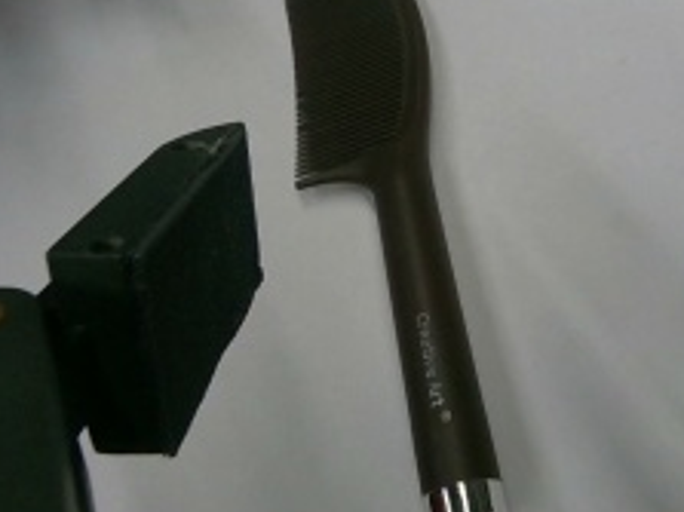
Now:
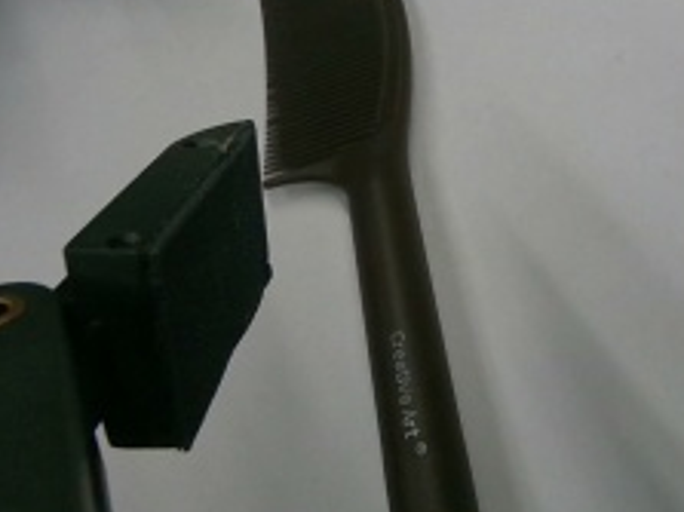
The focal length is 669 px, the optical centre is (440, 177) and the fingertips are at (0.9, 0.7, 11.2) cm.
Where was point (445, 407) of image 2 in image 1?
[468, 381]
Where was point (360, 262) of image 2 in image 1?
[386, 253]
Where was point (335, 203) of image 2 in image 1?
[362, 201]
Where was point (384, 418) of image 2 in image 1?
[412, 390]
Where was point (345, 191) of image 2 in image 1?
[370, 189]
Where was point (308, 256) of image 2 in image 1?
[336, 249]
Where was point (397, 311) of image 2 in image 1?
[421, 295]
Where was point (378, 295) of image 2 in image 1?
[404, 282]
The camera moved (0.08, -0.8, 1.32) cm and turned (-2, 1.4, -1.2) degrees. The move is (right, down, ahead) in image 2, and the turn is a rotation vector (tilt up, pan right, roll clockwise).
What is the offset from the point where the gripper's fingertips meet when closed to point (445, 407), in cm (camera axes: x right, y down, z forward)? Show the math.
Same point in image 1: (468, 381)
Lens distortion: small
Without the rotation = (468, 381) rotated by (2, -1.4, 1.2) degrees = (447, 356)
Disparity in y = 356 − 407 = -51 px
Pixels from centre = 356 − 177 = 179 px
Depth = (focal length × move down − pixels from centre × move ahead) / disparity = (669 × (-0.8) − 179 × 1.32) / (-51) = (-535.2 − 236.28) / (-51) = -771.48 / (-51) = 15.1 cm
Right of the camera = (x − centre x) × depth / focal length = (445 − 440) × 15.1 / 669 = 0.1 cm
Down from the camera = (y − centre y) × depth / focal length = (407 − 177) × 15.1 / 669 = 5.2 cm
Offset = (right, down, depth) − fingertips = (0.1, 5.2, 15.1) − (0.9, 0.7, 11.2) = (-0.8, 4.5, 3.9) cm
Between the fingers? no
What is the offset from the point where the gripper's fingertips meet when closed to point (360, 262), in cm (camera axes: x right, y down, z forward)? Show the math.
Same point in image 1: (386, 253)
Lens distortion: small
Without the rotation = (386, 253) rotated by (2, -1.4, 1.2) degrees = (368, 228)
Disparity in y = 228 − 262 = -34 px
Pixels from centre = 228 − 177 = 51 px
Depth = (focal length × move down − pixels from centre × move ahead) / disparity = (669 × (-0.8) − 51 × 1.32) / (-34) = (-535.2 − 67.32) / (-34) = -602.52 / (-34) = 17.7 cm
Right of the camera = (x − centre x) × depth / focal length = (360 − 440) × 17.7 / 669 = -2.1 cm
Down from the camera = (y − centre y) × depth / focal length = (262 − 177) × 17.7 / 669 = 2.2 cm
Offset = (right, down, depth) − fingertips = (-2.1, 2.2, 17.7) − (0.9, 0.7, 11.2) = (-3.0, 1.5, 6.5) cm
Between the fingers? no
